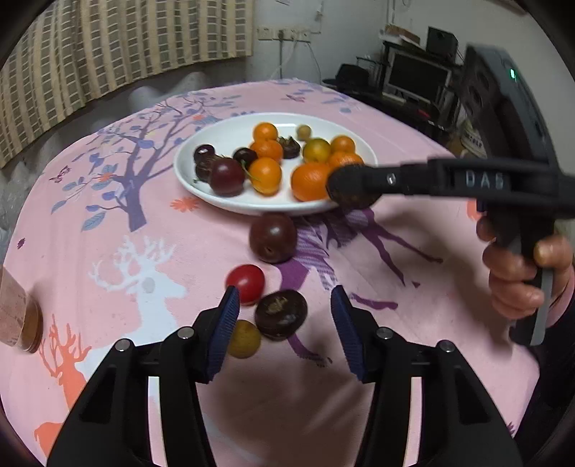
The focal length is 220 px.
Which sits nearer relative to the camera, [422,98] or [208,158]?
[208,158]

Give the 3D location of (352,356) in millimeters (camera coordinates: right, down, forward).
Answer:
(28, 49, 78)

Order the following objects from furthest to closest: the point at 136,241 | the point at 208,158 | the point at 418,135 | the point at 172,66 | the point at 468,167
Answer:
the point at 172,66 > the point at 418,135 > the point at 208,158 > the point at 136,241 > the point at 468,167

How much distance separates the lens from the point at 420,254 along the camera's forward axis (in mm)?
197

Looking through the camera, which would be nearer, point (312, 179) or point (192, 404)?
point (192, 404)

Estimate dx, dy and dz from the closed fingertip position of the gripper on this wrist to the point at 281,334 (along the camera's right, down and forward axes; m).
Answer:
(-0.001, 0.028, 0.000)

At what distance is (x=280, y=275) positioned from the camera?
7.13 inches

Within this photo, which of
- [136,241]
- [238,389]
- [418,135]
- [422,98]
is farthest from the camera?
[422,98]

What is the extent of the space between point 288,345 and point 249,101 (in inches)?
21.37

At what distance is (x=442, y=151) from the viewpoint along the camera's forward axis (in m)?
0.35

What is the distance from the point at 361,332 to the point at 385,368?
22 mm

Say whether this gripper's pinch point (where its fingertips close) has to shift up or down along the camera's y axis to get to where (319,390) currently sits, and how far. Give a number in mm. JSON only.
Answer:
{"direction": "down", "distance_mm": 68}

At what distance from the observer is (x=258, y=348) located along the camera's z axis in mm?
133

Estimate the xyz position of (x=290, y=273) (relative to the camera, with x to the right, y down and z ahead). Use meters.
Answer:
(0.005, 0.030, 0.182)

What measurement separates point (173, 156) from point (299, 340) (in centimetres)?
31.8

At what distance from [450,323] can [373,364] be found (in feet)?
0.48

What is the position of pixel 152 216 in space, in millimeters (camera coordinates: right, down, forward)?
(-147, -22, 215)

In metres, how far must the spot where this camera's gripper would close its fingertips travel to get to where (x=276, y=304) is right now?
0.02

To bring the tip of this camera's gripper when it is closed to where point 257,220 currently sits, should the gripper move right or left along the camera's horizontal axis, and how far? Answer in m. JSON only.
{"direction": "left", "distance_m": 0.021}

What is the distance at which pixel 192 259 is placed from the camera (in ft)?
0.60

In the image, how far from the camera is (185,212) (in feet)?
0.72

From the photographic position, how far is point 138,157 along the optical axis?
303 millimetres

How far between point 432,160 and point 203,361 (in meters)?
0.12

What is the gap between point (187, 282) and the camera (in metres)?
0.17

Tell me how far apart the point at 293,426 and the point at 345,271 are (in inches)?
5.20

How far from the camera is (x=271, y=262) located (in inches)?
7.24

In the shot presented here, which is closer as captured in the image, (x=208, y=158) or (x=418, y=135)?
(x=208, y=158)
